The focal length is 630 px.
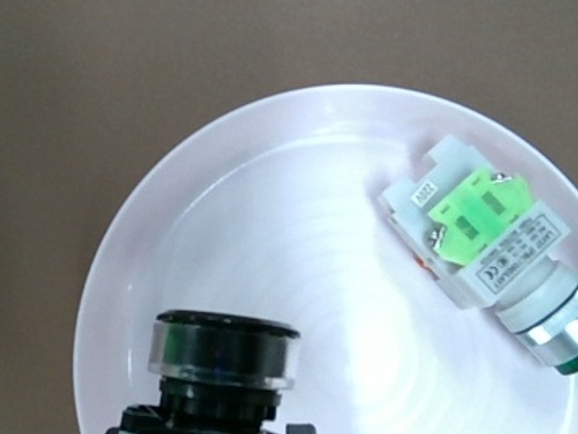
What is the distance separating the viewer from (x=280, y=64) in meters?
0.24

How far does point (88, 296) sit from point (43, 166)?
0.06m

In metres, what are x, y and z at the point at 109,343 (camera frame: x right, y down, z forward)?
(-0.061, 0.043, 0.207)

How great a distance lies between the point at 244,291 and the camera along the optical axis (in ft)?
0.72

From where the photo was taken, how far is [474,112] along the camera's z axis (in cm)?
21.7

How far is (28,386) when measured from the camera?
217 mm

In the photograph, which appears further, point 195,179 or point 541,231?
point 195,179

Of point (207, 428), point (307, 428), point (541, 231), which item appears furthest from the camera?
point (541, 231)

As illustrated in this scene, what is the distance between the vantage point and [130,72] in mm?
238

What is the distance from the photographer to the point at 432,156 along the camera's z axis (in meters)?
0.21

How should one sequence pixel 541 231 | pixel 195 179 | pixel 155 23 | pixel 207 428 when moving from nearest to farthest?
pixel 207 428 → pixel 541 231 → pixel 195 179 → pixel 155 23

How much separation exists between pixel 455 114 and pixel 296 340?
0.364 ft

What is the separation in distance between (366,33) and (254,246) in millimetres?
92

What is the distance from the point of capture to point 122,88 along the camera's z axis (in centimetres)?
23.7

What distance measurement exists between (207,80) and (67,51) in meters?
0.06

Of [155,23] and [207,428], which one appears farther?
[155,23]

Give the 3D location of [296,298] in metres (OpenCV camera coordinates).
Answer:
(0.002, 0.029, 0.221)

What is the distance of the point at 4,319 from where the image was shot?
0.726 feet

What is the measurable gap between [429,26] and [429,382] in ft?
0.43

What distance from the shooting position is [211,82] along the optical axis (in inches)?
9.37

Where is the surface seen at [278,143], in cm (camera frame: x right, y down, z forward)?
(-0.4, -2.6, 22.6)

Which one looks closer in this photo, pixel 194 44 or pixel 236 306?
pixel 236 306
